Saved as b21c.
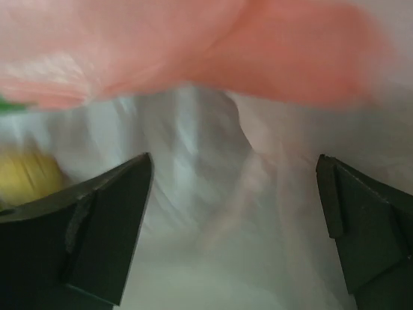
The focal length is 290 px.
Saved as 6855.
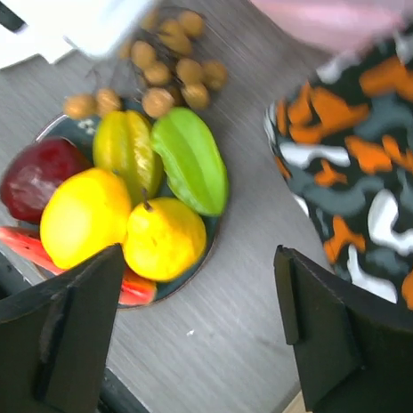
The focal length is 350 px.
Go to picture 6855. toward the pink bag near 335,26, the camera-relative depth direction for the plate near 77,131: closer
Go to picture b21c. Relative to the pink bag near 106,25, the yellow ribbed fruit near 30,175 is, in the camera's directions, 4.7cm left, 8.4cm down and 0.7cm forward.
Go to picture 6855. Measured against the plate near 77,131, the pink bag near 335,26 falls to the right in the image.
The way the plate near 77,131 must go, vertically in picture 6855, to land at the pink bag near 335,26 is up.
